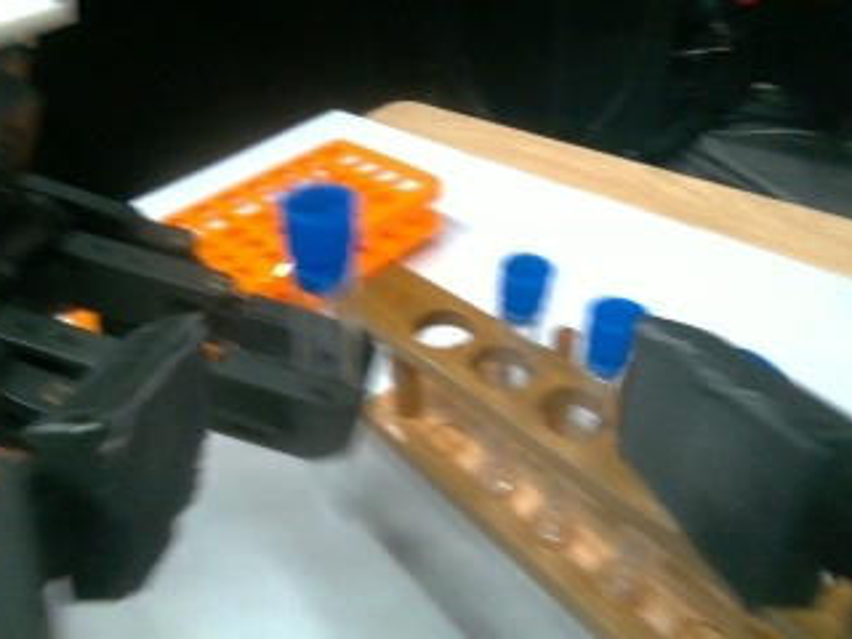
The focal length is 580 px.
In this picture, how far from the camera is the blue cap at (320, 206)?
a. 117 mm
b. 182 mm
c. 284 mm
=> a
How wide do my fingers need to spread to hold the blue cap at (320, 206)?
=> 13 mm
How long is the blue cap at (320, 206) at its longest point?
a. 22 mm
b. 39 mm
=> a
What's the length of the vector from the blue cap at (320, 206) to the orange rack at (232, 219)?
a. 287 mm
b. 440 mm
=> a
